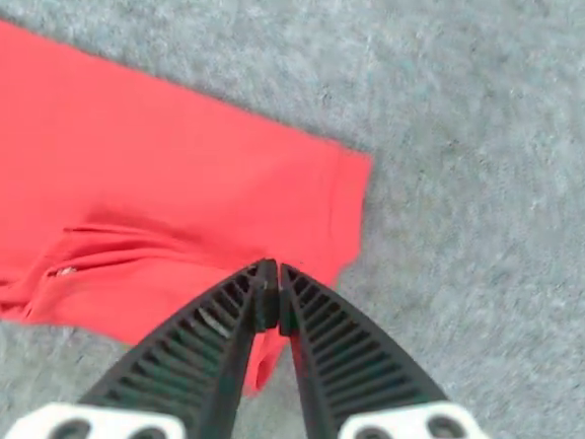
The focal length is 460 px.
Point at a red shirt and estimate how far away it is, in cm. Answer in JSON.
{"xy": [130, 189], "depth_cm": 24.2}
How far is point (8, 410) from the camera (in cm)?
24.0
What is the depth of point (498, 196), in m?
0.289
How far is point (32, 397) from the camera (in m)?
0.242
